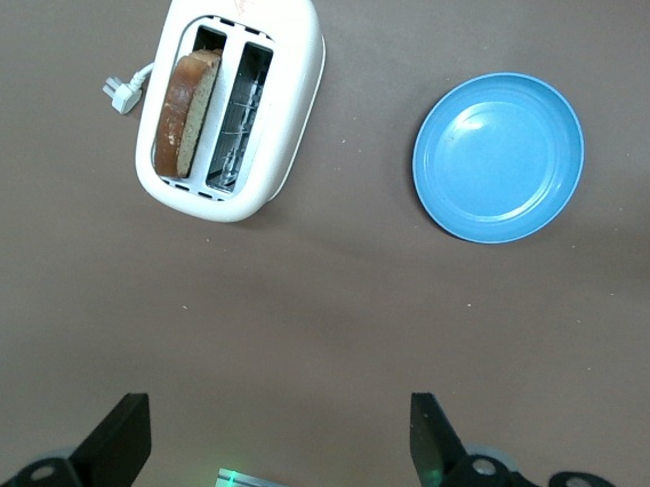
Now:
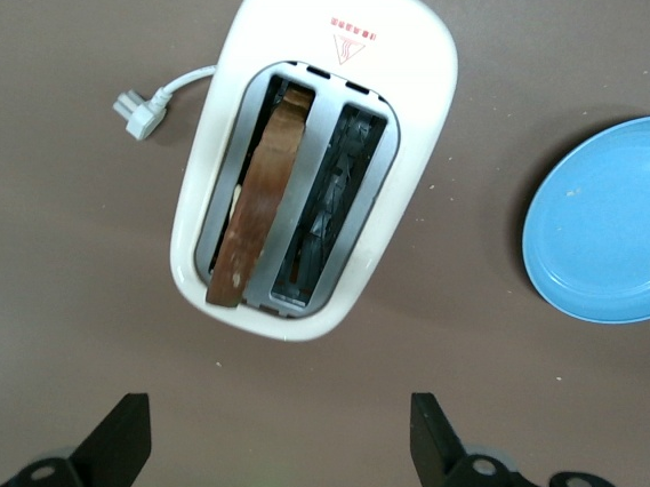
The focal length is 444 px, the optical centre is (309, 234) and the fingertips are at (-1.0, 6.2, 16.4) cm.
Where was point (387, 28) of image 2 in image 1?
out of view
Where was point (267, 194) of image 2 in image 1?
[187, 79]
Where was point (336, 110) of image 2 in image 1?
[240, 47]
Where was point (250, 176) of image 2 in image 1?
[177, 69]
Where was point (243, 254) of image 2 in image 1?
[174, 118]
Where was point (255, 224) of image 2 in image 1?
[181, 100]
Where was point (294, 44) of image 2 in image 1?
[210, 4]
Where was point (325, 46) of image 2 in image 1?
[228, 4]
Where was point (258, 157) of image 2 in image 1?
[183, 59]
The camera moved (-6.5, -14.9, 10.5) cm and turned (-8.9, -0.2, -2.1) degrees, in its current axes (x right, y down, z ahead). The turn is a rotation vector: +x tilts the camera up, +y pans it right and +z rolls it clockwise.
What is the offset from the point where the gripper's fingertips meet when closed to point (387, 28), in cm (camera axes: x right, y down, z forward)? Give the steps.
In image 1: out of view, so can't triangulate
Depth ≈ 21.8 cm
Right of the camera = (x − centre x) × depth / focal length = (387 − 309) × 21.8 / 444 = 3.8 cm
Down from the camera = (y − centre y) × depth / focal length = (28 − 234) × 21.8 / 444 = -10.1 cm
From the fingertips = (right, down, depth) − fingertips = (3.8, -10.1, 21.8) − (-1.0, 6.2, 16.4) = (4.8, -16.3, 5.4) cm
Would closing now pinch that exact spot? no
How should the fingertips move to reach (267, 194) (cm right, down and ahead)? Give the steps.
In image 1: (187, 79)
Lens distortion: small
With the camera's turn undone = (187, 79) rotated by (8.9, 0.2, 2.1) degrees = (187, -8)
Shift in y = -8 − 194 = -202 px
Pixels from centre = -8 − 234 = -242 px
Depth = (focal length × move down − pixels from centre × move ahead) / shift = (444 × (-14.9) − (-242) × 10.5) / (-202) = (-6615.6 − (-2541)) / (-202) = -4074.6 / (-202) = 20.2 cm
Right of the camera = (x − centre x) × depth / focal length = (267 − 309) × 20.2 / 444 = -1.9 cm
Down from the camera = (y − centre y) × depth / focal length = (194 − 234) × 20.2 / 444 = -1.8 cm
From the fingertips = (right, down, depth) − fingertips = (-1.9, -1.8, 20.2) − (-1.0, 6.2, 16.4) = (-0.9, -8.0, 3.8) cm
Would closing now pinch that exact spot? no
